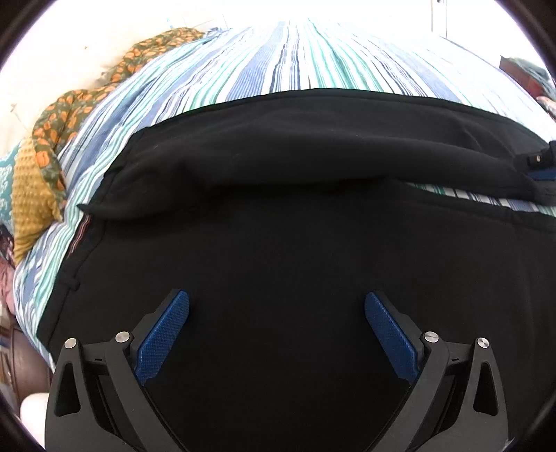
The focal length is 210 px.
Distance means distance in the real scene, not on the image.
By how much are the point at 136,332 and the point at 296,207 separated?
11.3 cm

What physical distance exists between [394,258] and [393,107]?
0.189 meters

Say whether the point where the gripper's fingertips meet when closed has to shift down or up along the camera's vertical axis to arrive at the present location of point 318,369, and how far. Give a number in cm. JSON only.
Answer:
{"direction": "down", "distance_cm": 3.3}

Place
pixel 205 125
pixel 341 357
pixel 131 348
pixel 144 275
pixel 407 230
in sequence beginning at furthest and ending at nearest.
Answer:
1. pixel 205 125
2. pixel 144 275
3. pixel 407 230
4. pixel 341 357
5. pixel 131 348

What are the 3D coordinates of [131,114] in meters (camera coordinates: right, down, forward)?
(-0.325, -0.261, 0.349)

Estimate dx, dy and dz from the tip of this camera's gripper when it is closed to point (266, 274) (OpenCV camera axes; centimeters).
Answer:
(-0.5, -1.0, -1.2)

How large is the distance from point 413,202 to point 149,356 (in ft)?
0.545

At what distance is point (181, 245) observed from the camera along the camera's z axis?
14.0cm

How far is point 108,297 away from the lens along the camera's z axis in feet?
0.433

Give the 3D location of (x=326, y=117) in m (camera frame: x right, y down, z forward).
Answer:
(0.048, -0.108, 0.181)

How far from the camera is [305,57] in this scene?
1.048 ft

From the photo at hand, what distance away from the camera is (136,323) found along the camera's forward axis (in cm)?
11.7

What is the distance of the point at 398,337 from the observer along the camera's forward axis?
0.066 m

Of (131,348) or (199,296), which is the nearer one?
(131,348)

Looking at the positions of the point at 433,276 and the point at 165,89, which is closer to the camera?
the point at 433,276

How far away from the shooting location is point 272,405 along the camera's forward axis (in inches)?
3.21

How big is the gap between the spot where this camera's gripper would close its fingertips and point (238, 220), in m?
0.048

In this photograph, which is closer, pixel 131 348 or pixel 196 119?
pixel 131 348

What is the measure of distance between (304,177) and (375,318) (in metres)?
0.094

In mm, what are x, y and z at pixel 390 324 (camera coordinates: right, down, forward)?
(47, 39, 73)

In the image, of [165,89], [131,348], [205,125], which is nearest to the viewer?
[131,348]

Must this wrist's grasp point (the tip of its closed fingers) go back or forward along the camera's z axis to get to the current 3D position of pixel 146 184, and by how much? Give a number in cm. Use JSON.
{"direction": "forward", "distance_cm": 2.2}

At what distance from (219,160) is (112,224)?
0.144m

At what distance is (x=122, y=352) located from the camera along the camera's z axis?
0.171 ft

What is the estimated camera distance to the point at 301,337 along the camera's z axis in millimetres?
98

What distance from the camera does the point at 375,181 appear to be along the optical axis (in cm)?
13.5

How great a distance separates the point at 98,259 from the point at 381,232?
242 mm
